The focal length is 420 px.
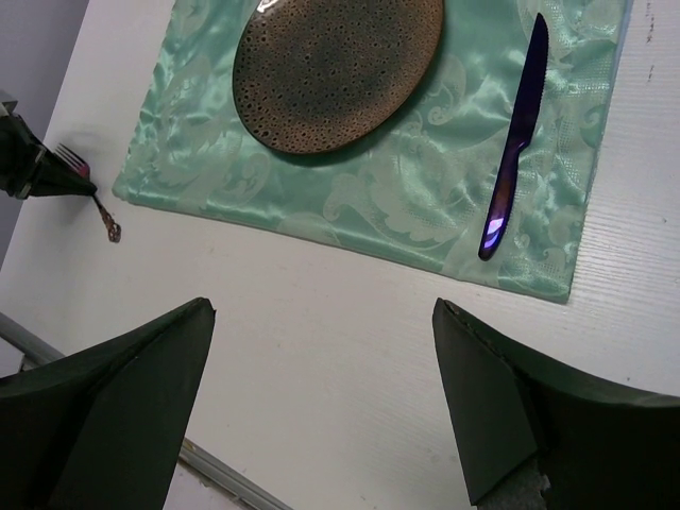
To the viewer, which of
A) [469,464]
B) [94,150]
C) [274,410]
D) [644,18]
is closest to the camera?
[469,464]

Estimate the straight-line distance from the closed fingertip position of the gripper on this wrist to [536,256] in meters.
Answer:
0.231

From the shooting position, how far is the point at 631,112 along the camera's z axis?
12.21 inches

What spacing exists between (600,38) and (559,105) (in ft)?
0.196

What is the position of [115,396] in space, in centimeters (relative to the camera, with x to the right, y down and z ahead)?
(-4.6, 2.8, 8.5)

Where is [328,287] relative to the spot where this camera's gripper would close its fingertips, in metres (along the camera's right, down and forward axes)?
(-0.005, 0.009, 0.254)

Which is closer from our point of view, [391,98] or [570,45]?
[570,45]

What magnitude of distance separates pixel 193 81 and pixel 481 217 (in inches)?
16.28

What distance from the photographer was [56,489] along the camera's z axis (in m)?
0.070

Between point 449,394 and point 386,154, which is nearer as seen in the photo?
point 449,394

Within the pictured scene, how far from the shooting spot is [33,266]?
2.138 feet

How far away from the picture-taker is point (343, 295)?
394 millimetres

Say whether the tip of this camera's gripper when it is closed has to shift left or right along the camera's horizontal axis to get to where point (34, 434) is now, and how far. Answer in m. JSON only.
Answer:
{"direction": "left", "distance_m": 0.041}

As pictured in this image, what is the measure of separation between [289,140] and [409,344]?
0.239 meters

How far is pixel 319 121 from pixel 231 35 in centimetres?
19.8

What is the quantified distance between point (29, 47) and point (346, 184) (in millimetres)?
675

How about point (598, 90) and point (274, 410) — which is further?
point (274, 410)

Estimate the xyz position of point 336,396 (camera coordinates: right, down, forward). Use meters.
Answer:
(-0.004, 0.124, 0.381)

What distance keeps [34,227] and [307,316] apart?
1.780 ft

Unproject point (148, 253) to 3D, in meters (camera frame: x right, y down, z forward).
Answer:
(-0.247, -0.010, 0.532)

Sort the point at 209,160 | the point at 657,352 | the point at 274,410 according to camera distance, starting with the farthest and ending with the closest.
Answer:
the point at 209,160 → the point at 274,410 → the point at 657,352

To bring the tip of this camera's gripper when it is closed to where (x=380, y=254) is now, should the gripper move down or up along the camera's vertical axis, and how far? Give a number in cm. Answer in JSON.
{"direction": "up", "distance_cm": 2.3}

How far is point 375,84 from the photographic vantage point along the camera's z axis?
1.333ft

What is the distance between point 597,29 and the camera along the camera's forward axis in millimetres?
328

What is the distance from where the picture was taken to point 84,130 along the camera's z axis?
2.117 feet

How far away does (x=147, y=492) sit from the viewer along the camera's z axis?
100 millimetres

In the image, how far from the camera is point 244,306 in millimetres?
446
